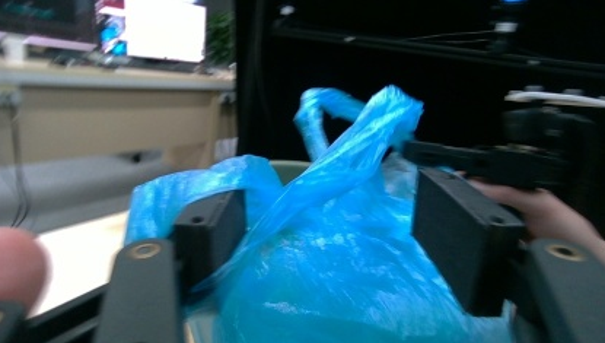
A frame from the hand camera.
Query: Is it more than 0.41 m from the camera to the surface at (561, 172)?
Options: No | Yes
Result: No
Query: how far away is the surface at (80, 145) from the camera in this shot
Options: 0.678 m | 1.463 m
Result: 1.463 m
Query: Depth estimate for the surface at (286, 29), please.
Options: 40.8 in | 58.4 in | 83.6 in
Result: 58.4 in
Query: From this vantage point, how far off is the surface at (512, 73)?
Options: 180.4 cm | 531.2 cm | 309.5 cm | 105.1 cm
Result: 105.1 cm
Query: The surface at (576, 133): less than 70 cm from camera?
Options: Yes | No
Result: Yes
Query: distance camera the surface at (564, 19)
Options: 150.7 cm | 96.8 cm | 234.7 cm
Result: 96.8 cm
